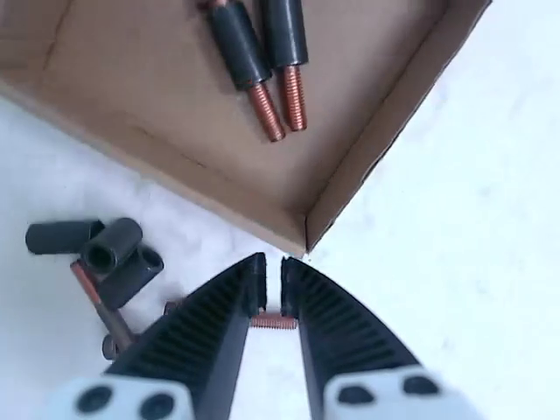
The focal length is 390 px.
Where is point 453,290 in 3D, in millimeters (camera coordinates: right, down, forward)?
(93, 46, 226)

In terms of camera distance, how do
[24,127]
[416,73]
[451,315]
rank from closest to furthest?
1. [416,73]
2. [24,127]
3. [451,315]

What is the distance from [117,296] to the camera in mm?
205

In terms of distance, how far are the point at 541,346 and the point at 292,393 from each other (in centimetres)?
15.4

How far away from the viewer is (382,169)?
0.667 ft

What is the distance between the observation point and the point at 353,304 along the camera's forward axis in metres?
0.10

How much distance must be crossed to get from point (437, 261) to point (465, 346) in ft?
0.20

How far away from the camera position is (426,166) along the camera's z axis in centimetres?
20.3

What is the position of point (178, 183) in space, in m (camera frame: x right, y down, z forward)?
(-0.046, -0.011, 0.165)

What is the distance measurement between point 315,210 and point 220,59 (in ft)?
0.28

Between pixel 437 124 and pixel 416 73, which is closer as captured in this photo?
pixel 416 73

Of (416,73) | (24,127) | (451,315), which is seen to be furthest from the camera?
(451,315)

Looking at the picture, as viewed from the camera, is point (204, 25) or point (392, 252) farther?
point (392, 252)

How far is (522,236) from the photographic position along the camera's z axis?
8.52 inches

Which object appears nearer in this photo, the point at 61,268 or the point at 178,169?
the point at 178,169

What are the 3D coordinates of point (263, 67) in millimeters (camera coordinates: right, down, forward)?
(-11, -62, 173)

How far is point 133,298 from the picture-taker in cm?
22.3

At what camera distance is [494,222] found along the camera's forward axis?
21.3 centimetres

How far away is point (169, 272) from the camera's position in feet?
0.72

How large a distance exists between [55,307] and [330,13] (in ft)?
0.70

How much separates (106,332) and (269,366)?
0.10 metres

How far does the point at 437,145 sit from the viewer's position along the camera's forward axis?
0.20 meters

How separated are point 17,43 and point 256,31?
0.10 meters
